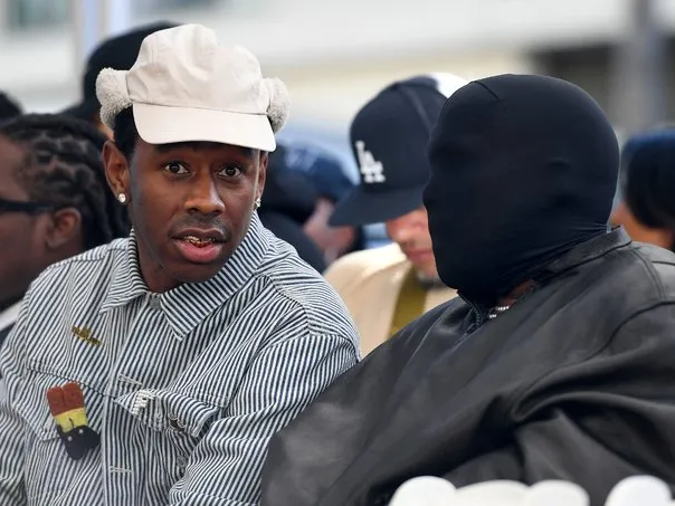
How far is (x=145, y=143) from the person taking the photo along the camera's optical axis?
535cm

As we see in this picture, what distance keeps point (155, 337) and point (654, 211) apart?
7.93ft

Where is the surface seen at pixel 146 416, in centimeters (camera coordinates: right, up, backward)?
(-34, -29, -526)

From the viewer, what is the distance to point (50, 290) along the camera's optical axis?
6.06 meters

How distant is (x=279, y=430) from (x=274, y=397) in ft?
0.31

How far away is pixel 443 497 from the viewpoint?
3.96 meters

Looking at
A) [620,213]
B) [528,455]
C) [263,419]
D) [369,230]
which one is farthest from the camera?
[369,230]

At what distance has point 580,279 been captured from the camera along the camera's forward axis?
14.9 ft

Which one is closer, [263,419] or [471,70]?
[263,419]

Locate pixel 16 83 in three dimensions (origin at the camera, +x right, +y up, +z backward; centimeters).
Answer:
(-365, 193, -3381)

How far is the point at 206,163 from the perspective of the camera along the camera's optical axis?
5258 millimetres

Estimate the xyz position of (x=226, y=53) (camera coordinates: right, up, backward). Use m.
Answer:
(-0.20, 0.36, -5.34)

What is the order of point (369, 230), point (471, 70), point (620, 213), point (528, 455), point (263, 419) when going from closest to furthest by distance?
point (528, 455), point (263, 419), point (620, 213), point (369, 230), point (471, 70)

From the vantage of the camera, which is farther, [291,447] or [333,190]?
[333,190]

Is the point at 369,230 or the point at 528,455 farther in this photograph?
the point at 369,230

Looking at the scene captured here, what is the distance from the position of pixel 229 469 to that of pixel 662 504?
1.40 metres

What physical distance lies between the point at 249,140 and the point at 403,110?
2.37 metres

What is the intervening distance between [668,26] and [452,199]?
23851 millimetres

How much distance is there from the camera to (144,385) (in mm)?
5371

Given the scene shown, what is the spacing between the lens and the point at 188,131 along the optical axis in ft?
17.0

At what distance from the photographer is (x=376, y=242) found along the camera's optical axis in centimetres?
1075

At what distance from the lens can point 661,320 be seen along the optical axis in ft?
14.0

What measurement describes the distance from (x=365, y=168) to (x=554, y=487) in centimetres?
398
